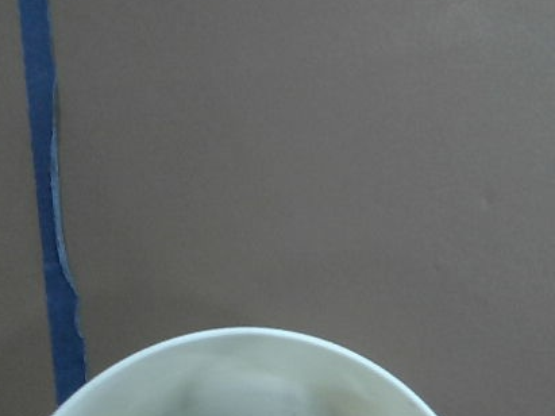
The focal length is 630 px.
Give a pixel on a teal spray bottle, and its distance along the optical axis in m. teal spray bottle not found
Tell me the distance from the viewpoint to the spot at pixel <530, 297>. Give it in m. 0.205m
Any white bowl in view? yes
